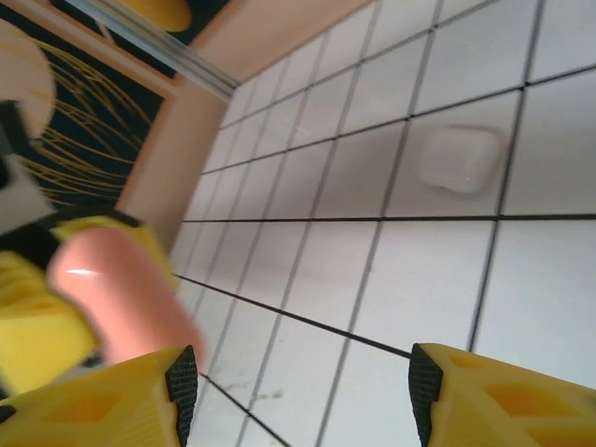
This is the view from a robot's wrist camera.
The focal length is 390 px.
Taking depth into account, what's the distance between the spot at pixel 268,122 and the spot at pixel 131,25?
About 15.1 in, straight-line.
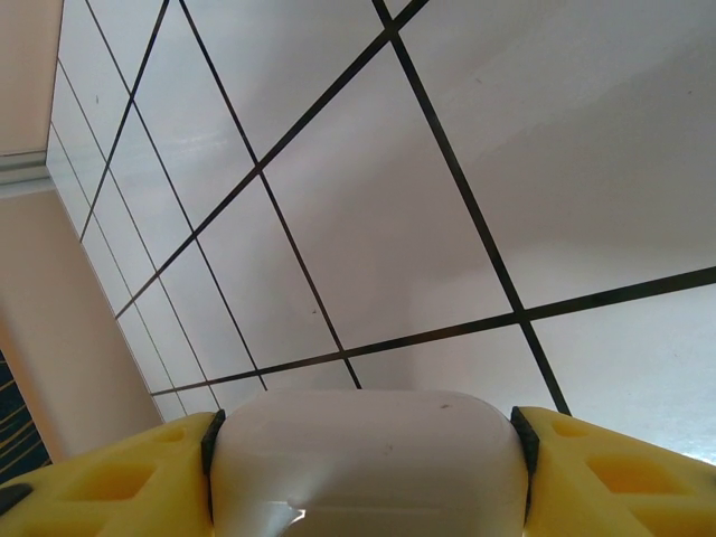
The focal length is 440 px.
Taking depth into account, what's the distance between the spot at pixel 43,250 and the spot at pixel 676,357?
About 26.0 in, straight-line.
